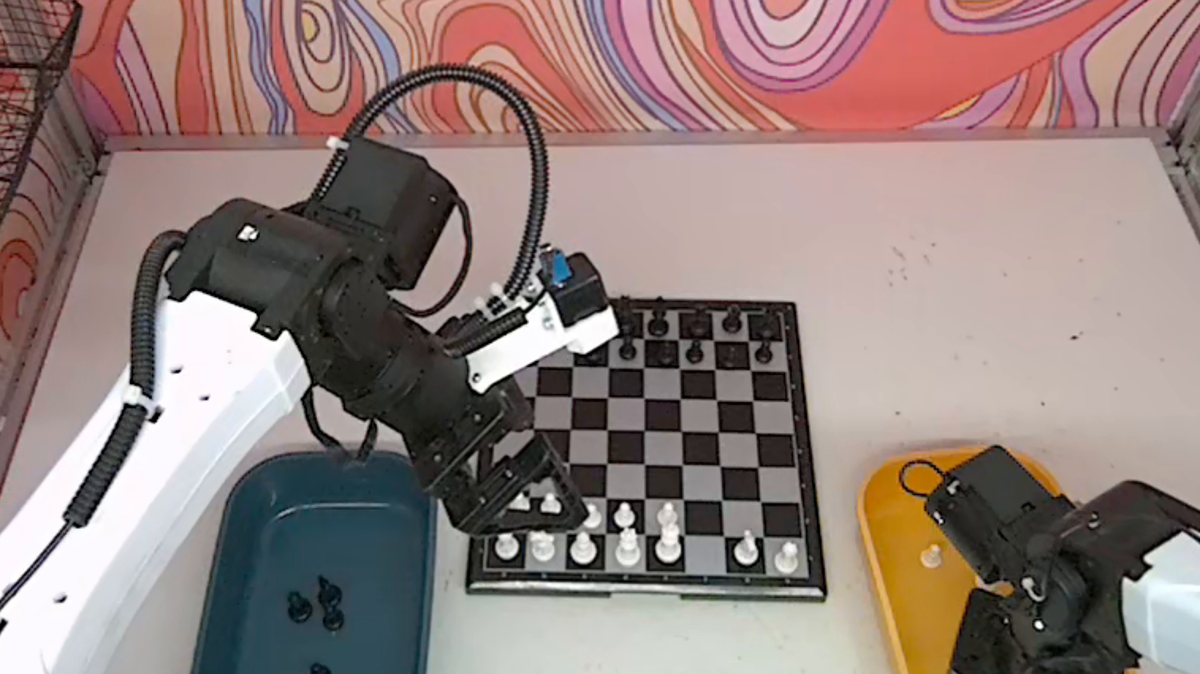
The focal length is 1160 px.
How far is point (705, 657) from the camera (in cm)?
89.2
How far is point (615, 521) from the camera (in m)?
0.94
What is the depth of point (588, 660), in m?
0.88
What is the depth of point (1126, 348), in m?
1.07
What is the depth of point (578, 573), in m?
0.91
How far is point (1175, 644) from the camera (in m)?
0.57
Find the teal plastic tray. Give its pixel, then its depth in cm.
(309, 655), 88.7 cm
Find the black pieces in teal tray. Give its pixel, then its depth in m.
(326, 608), 0.890 m
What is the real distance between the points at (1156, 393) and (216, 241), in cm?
86.5
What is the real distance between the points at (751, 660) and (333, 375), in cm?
46.4
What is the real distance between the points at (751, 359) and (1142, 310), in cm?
39.1
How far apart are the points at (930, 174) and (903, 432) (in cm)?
35.9
